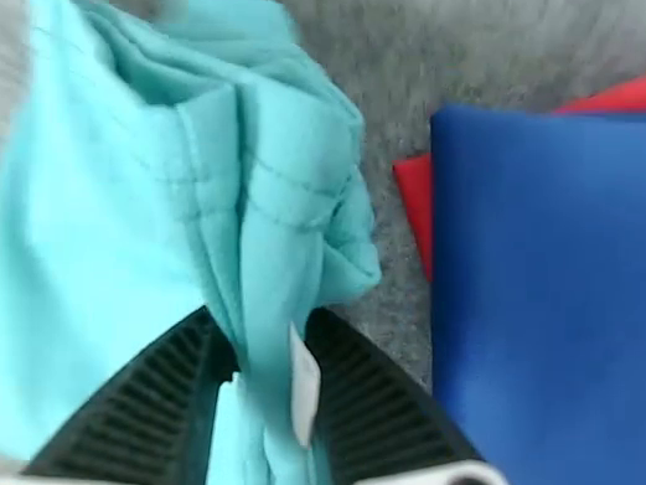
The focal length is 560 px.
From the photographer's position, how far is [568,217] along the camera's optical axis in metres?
0.159

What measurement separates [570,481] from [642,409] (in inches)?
1.12

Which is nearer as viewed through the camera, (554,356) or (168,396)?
(168,396)

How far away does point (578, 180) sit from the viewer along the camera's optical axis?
15.8 cm

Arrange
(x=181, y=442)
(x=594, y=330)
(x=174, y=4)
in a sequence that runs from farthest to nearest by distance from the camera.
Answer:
(x=174, y=4), (x=594, y=330), (x=181, y=442)

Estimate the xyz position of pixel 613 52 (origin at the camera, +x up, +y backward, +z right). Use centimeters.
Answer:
(5.7, -17.2, 8.7)

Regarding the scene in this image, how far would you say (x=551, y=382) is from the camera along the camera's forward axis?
0.533 feet

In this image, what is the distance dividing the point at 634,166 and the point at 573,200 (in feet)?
0.057

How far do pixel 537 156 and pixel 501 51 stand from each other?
40 mm

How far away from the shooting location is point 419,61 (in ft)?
0.597

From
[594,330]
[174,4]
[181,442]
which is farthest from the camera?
[174,4]

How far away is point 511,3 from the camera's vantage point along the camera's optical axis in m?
0.175

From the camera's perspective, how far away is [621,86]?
170mm

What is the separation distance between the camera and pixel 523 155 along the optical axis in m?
0.160

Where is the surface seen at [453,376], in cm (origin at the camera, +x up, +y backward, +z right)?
(-4.0, -17.2, 3.9)

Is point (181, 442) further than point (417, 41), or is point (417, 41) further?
point (417, 41)

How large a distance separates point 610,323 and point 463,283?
0.131 ft

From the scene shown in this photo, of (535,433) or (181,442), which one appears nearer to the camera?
(181,442)

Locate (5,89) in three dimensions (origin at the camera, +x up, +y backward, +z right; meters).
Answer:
(0.057, -0.208, -0.119)

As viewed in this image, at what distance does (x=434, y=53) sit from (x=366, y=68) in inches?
0.86

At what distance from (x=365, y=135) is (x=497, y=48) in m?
0.048

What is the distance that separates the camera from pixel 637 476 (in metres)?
0.162

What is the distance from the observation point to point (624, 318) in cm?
15.8
